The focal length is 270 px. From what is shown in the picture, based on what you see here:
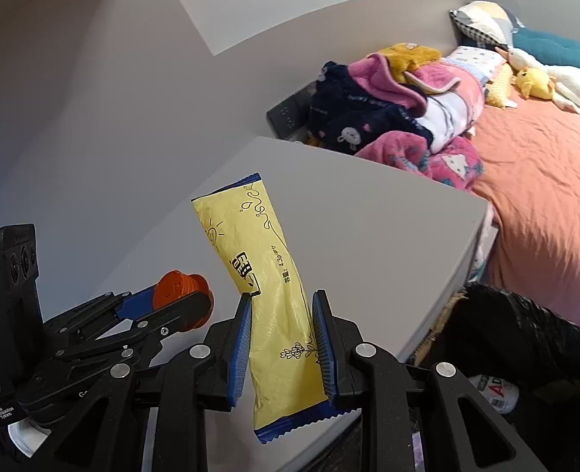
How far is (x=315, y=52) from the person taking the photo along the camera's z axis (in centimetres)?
57.4

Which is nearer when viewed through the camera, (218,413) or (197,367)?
(197,367)

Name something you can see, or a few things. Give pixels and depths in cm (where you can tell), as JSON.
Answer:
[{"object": "black bag", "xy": [545, 333]}, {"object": "white bottle", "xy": [497, 392]}, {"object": "bed", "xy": [554, 202]}, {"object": "yellow snack wrapper", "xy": [266, 285], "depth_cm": 11.7}]

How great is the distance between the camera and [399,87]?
1.389ft

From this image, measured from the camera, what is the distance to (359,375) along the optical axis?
0.231 ft

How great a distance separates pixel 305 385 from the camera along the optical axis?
9.5cm

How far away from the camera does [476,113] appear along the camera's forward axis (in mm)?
627

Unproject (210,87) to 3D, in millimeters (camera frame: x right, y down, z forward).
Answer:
(-161, -304, 470)

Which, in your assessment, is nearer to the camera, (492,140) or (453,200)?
(453,200)

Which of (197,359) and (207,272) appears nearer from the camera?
(197,359)

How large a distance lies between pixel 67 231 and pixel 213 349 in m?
0.517

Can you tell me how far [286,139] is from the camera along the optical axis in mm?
629

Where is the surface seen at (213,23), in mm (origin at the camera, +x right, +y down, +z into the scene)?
(-154, -434, 401)

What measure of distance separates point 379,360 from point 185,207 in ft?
1.680

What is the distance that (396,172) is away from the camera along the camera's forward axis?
13.44 inches

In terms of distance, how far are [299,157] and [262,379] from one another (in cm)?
41.6

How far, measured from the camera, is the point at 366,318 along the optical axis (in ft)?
0.783

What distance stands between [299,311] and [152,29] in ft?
1.773
